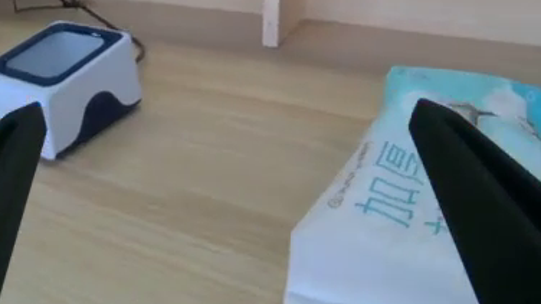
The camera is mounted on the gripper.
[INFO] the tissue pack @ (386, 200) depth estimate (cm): 22.1
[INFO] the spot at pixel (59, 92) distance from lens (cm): 31.3
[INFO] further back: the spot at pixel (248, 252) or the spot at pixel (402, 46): spot at pixel (402, 46)
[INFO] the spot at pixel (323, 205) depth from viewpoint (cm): 22.3
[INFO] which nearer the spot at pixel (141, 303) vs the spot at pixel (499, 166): spot at pixel (499, 166)
